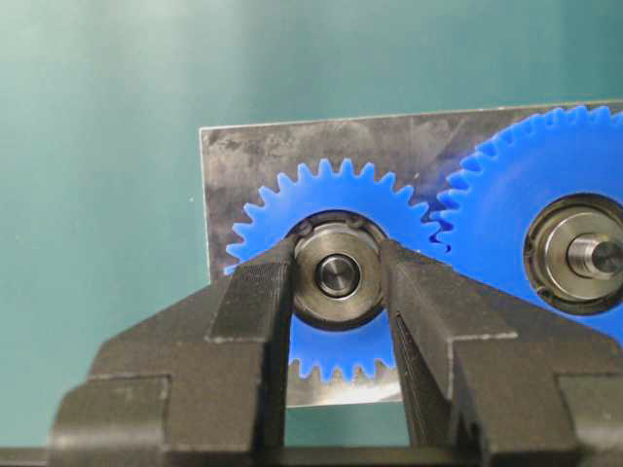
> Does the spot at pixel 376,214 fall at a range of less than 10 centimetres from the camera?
Nope.
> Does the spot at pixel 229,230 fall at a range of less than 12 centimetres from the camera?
Nope.
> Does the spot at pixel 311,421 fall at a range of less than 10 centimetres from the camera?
Nope.
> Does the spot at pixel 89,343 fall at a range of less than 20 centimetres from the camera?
Nope.
